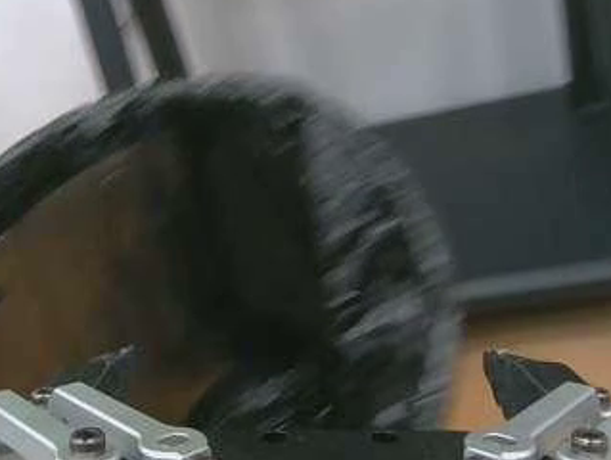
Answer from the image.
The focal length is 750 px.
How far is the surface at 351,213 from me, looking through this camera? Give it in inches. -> 11.4 inches
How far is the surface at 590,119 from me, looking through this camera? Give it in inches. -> 36.9 inches
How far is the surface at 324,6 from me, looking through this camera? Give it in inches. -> 41.2 inches
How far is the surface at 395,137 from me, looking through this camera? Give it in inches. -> 40.9 inches
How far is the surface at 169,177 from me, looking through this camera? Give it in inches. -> 13.4 inches
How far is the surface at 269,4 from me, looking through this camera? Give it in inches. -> 41.5 inches
